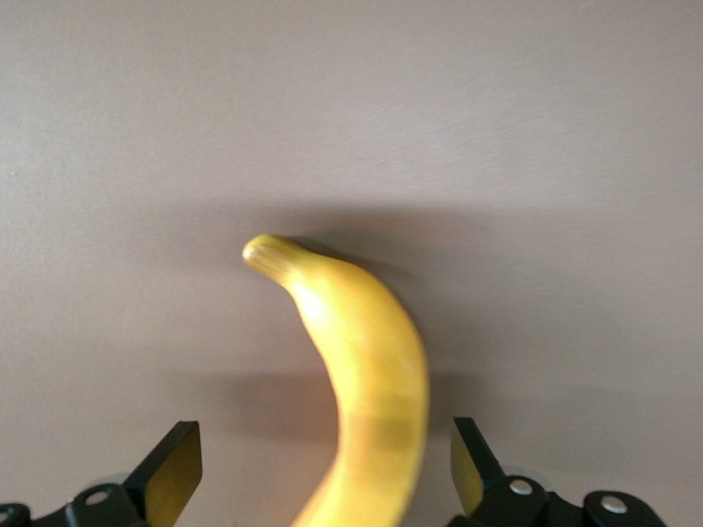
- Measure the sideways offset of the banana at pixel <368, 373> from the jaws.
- Right by 16 mm.
